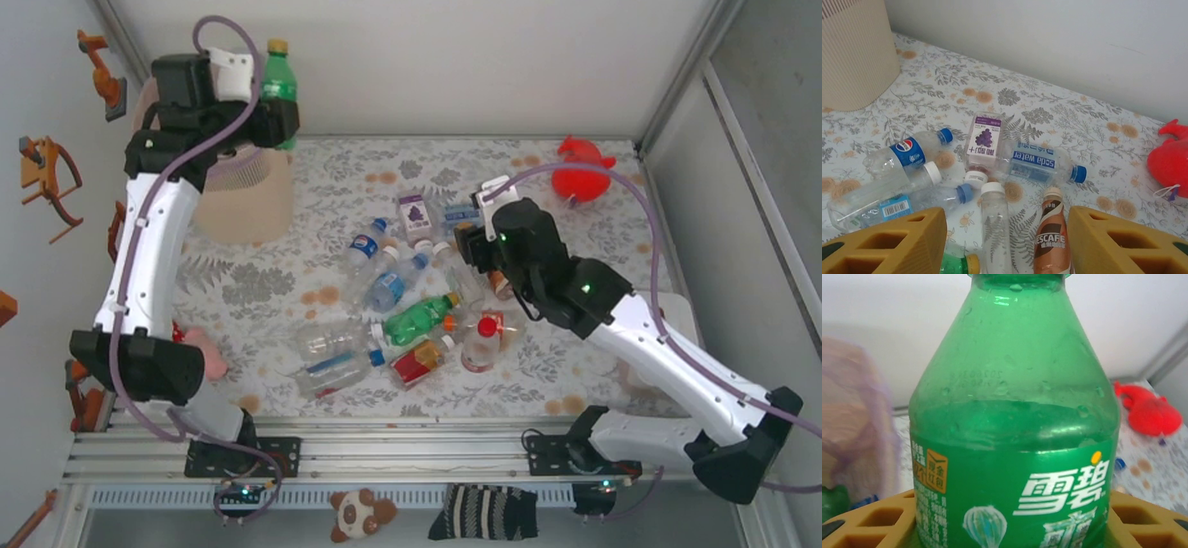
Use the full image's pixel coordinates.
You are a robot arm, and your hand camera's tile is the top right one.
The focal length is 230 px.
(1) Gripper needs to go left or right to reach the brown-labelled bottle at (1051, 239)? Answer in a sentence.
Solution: To bring the tool in line with the brown-labelled bottle at (1051, 239), nudge it right.
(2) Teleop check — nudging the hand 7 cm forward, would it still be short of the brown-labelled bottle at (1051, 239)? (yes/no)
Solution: yes
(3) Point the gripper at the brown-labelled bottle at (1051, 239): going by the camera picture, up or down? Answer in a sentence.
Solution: Seen from the hand camera, aiming at the brown-labelled bottle at (1051, 239) calls for a shift down.
